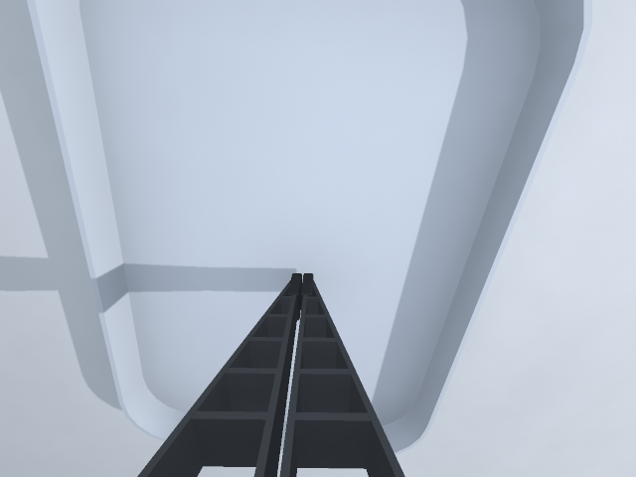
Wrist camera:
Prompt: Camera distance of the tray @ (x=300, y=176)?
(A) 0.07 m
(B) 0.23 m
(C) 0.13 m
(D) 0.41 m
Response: (C)

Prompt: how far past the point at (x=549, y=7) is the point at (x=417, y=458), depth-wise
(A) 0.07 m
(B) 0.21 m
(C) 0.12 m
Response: (C)

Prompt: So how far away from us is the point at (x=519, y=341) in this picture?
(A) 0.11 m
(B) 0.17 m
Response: (B)

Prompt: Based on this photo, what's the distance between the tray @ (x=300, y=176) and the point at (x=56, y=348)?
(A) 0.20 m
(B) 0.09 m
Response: (A)

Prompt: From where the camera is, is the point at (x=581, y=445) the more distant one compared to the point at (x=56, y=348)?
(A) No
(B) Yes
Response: (B)

